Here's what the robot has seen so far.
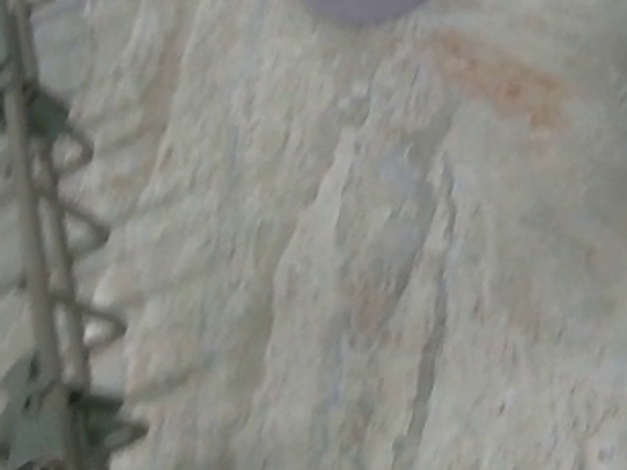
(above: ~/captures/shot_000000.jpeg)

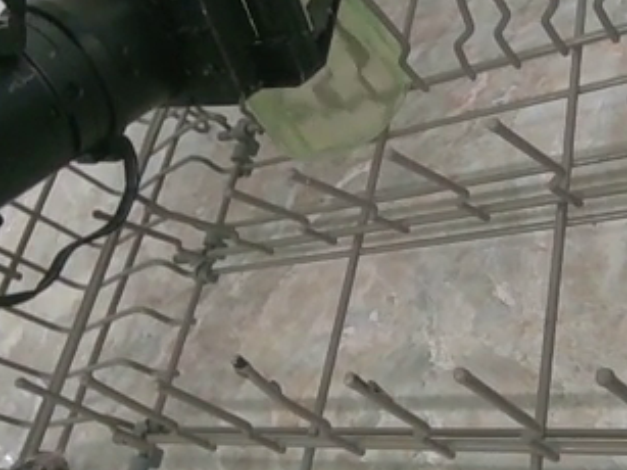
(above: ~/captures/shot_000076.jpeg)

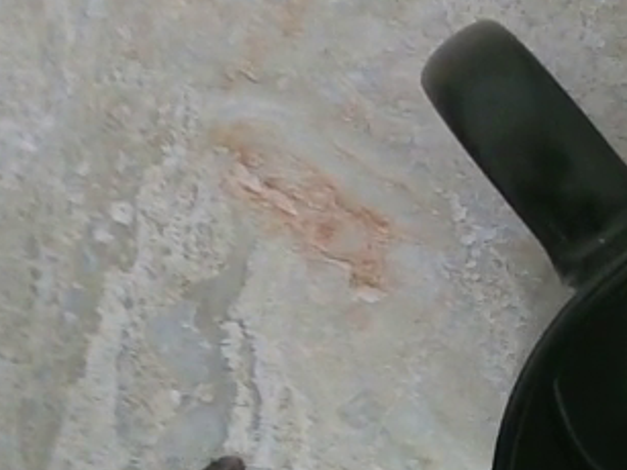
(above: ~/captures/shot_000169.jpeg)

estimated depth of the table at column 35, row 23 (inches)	8.5
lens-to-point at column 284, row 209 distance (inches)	7.8
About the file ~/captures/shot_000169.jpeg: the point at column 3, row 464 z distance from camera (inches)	8.9
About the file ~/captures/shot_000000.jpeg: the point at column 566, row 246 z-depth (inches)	9.0
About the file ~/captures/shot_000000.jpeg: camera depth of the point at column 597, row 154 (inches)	9.3
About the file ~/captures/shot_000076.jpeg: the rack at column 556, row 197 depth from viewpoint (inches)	14.4
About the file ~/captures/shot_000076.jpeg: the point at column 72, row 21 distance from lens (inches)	11.6
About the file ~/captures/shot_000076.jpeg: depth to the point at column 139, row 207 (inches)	23.7
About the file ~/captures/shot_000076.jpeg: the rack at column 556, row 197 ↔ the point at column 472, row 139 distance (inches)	2.8
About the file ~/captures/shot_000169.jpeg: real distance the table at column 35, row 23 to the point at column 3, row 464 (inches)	4.5
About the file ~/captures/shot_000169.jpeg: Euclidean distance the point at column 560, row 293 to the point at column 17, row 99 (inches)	5.7
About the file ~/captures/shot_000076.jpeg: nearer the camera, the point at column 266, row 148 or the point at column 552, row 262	point at column 552, row 262
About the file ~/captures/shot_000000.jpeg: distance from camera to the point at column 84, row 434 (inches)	7.1
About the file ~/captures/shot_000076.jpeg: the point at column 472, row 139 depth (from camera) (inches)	16.6
